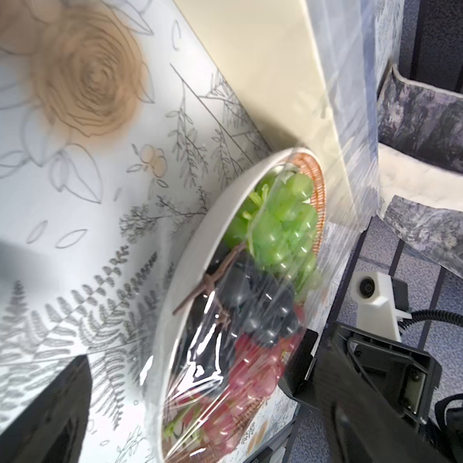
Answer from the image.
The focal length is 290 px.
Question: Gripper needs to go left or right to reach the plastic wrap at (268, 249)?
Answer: right

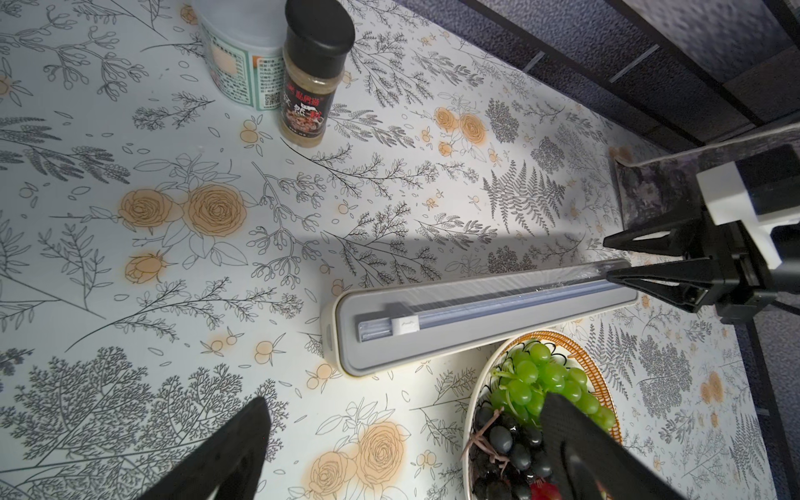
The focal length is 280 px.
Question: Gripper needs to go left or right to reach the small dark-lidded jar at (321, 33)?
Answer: left

